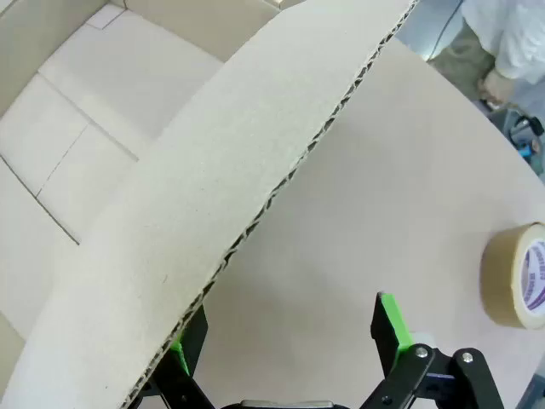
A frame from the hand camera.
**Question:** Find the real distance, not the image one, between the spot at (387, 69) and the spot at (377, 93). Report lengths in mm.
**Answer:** 38

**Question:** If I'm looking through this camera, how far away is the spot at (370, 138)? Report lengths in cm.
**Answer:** 28.1

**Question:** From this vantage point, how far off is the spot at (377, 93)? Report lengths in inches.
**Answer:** 11.5

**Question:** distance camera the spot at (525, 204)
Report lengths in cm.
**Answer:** 29.5

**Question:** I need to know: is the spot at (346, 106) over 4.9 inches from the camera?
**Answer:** yes

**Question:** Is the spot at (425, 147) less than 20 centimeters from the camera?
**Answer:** no

